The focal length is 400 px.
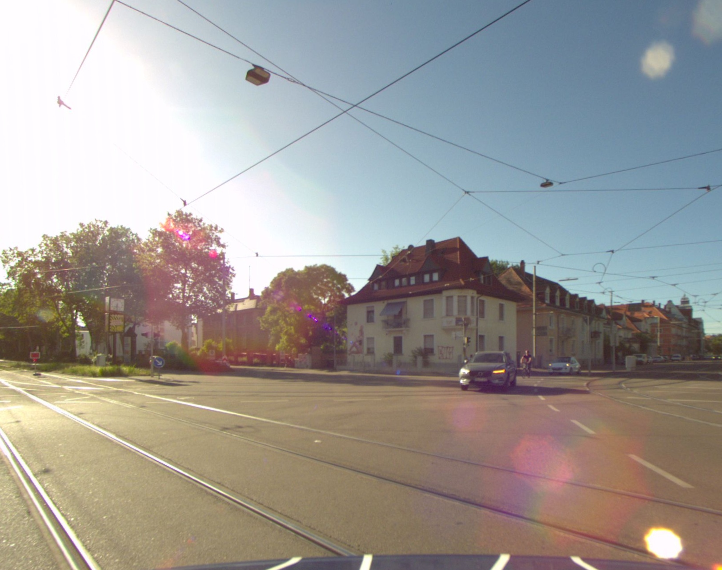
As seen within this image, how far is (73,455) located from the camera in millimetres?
6365

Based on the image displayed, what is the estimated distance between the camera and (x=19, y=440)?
25.0ft

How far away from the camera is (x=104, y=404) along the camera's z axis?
13141 mm

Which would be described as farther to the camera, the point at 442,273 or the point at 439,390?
the point at 442,273

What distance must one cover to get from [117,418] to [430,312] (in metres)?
30.6

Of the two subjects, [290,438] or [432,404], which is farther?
[432,404]

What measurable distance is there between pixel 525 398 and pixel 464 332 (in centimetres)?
1841

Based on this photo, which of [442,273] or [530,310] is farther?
[530,310]

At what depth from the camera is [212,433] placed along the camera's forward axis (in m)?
8.18

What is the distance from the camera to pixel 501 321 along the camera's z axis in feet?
133

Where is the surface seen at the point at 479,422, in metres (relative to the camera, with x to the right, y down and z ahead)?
(2.83, 3.23, 9.12)

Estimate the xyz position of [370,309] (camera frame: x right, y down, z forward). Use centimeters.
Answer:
(102, 248, 3955)

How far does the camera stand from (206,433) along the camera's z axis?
26.6ft

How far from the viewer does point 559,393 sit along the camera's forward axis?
16.7m

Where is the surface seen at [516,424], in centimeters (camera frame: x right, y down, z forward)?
(354, 316, 871)

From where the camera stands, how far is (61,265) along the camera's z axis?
65.6 metres

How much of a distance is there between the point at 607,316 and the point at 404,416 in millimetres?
81310

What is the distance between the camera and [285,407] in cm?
1195

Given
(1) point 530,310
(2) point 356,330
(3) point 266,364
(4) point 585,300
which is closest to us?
(2) point 356,330

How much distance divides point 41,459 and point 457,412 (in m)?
9.25

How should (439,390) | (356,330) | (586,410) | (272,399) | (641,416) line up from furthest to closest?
(356,330)
(439,390)
(272,399)
(586,410)
(641,416)

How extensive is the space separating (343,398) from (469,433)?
7262mm

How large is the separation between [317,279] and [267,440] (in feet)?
136
